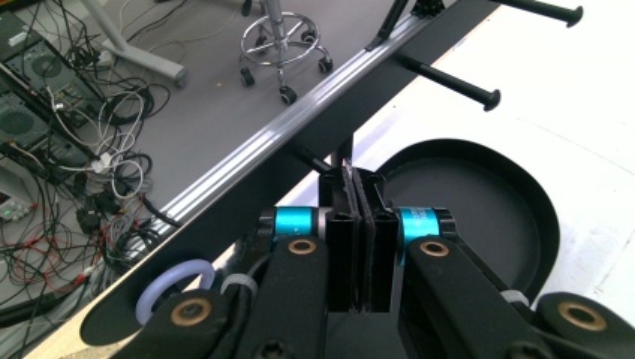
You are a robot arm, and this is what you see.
[INFO] 3D dist point x=313, y=38 to point x=216, y=24: 0.6 metres
[INFO] larger camera distance point x=129, y=41 or point x=439, y=196: Point x=129, y=41
[INFO] nearer the camera, point x=208, y=62 or point x=0, y=278: Point x=0, y=278
[INFO] point x=129, y=41 → point x=110, y=186 length: 0.9 metres
[INFO] true distance point x=208, y=62 to point x=439, y=196: 1.4 metres
